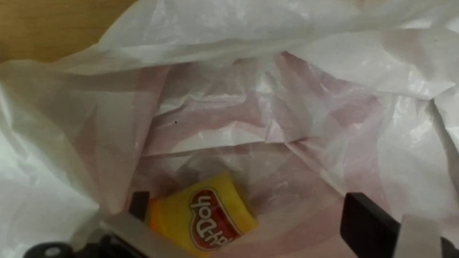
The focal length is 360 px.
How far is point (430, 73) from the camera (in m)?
0.159
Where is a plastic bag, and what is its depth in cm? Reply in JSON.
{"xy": [314, 92], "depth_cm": 19.1}
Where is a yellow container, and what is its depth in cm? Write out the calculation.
Position in the image: (201, 216)
Edge pixels: (184, 189), (217, 249)
Size in the image = sqrt((217 - 184)^2 + (249 - 189)^2) = 68 px
Actual size: about 3.8 cm
Distance from the camera = focal length * actual size / size in the image = 360 * 3.8 / 68 = 20.1 cm
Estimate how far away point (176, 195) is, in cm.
21.0
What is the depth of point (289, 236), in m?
0.239
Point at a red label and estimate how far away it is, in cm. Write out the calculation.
Position in the image: (214, 231)
Edge pixels: (192, 197), (222, 246)
Size in the image = sqrt((222 - 192)^2 + (246 - 197)^2) = 57 px
Actual size: about 3.2 cm
Distance from the camera = focal length * actual size / size in the image = 360 * 3.2 / 57 = 20.2 cm
